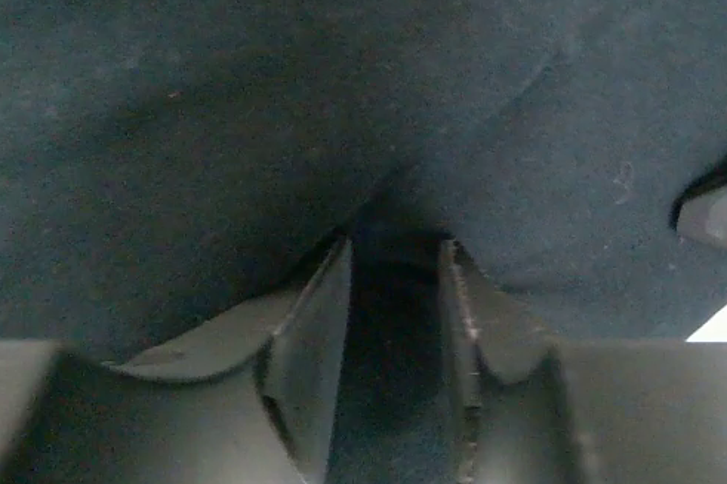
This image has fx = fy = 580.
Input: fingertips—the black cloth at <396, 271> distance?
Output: 6mm
